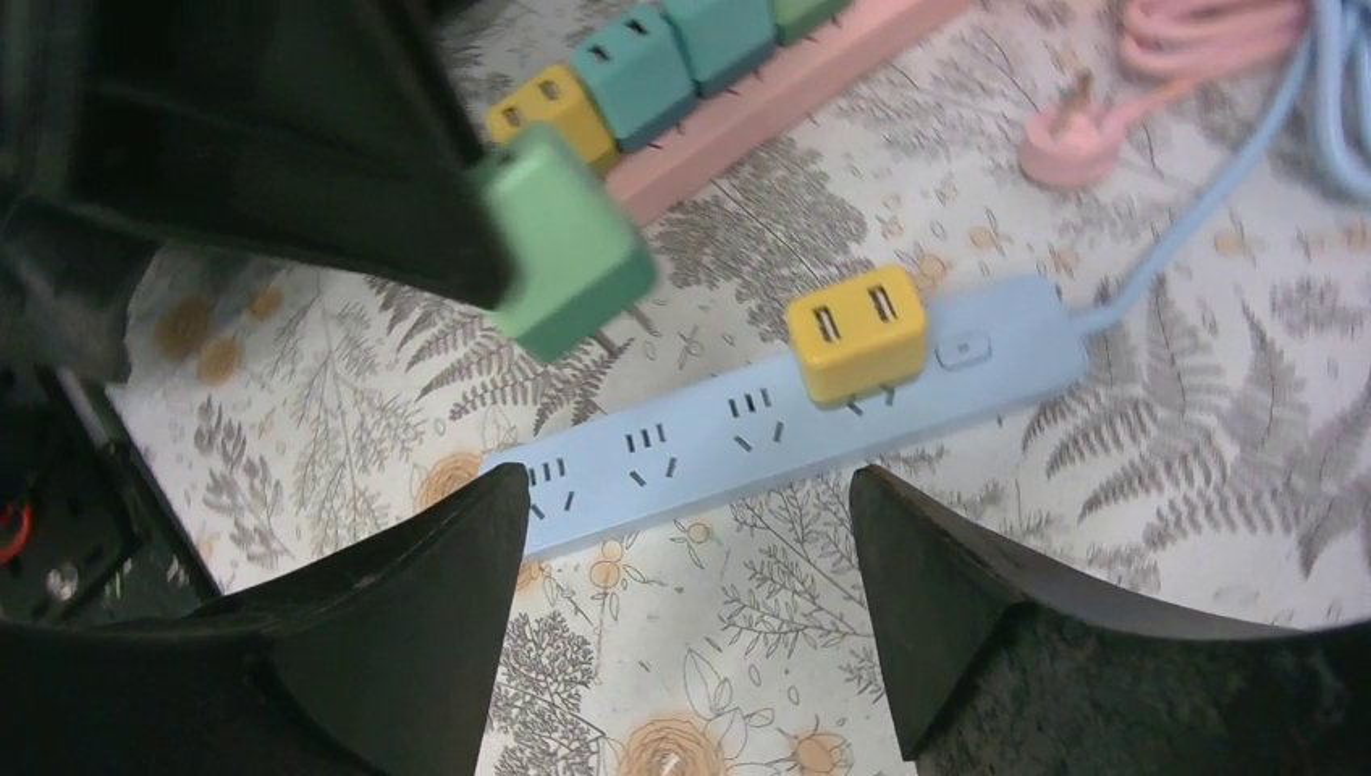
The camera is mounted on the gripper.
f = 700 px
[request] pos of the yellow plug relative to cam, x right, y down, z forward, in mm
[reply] [50, -19, 213]
